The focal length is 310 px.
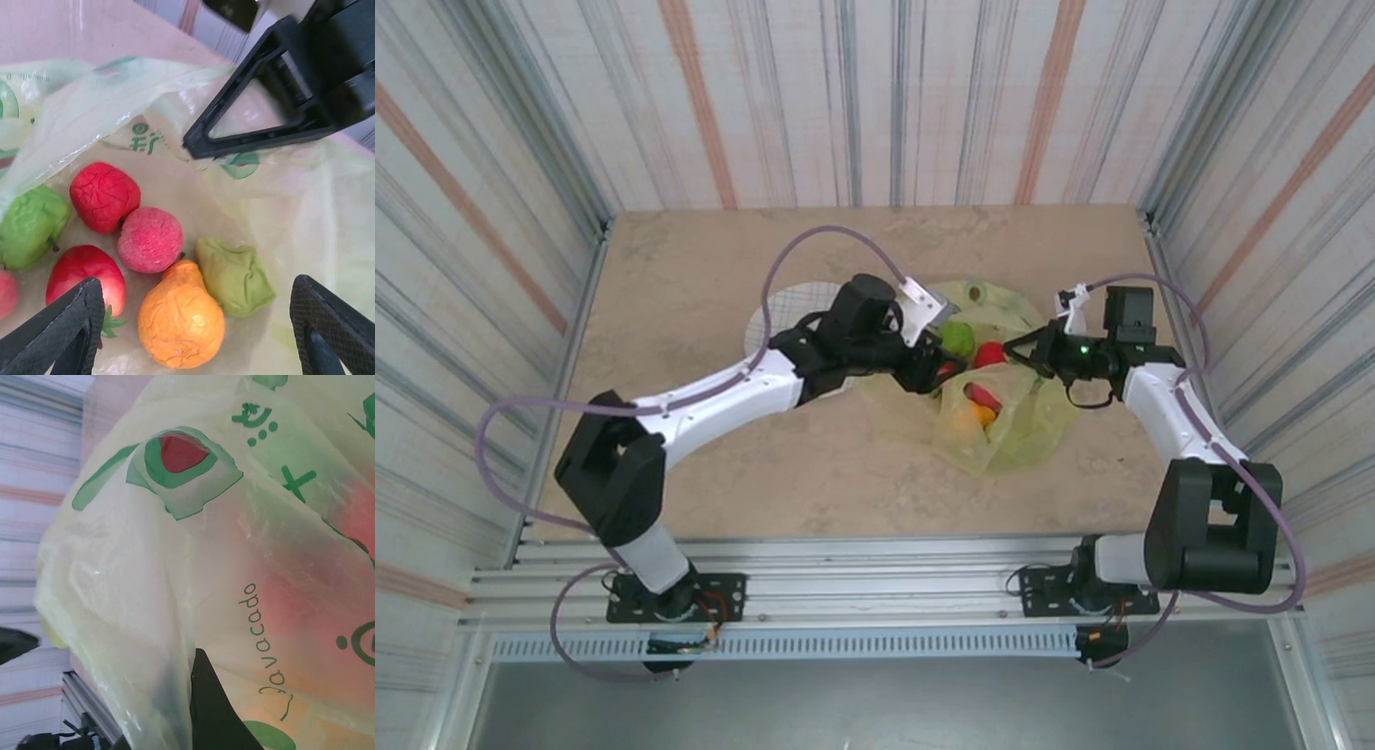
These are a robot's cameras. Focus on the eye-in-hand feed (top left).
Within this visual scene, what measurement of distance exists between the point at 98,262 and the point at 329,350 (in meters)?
0.20

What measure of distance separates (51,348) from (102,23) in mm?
508

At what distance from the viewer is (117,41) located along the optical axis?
45.8cm

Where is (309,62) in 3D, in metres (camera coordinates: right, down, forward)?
(0.065, -0.067, 0.160)

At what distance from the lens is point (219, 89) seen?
6.94 inches

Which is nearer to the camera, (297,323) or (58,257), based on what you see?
(297,323)

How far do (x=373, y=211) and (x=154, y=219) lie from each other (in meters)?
0.32

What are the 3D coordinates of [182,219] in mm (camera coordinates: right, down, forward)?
(-5, 34, 331)

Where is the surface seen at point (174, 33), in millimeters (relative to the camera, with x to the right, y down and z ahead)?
(-22, -261, 512)

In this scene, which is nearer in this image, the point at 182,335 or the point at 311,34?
the point at 311,34

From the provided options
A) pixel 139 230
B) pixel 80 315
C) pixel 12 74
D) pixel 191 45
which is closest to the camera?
pixel 80 315

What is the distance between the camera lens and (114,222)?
271mm

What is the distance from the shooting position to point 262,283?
0.26m

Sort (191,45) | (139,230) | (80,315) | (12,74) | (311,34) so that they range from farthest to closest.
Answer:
(191,45)
(139,230)
(12,74)
(311,34)
(80,315)

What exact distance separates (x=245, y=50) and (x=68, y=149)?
0.50 metres

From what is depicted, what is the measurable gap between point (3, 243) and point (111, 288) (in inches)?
3.28

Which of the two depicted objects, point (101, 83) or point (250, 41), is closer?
point (101, 83)

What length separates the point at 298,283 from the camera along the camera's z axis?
0.283 ft

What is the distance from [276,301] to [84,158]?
0.25 meters

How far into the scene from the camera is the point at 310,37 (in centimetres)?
15.9

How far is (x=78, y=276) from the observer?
229 millimetres

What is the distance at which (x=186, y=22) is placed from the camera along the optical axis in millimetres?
580

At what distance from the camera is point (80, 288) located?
0.08 m
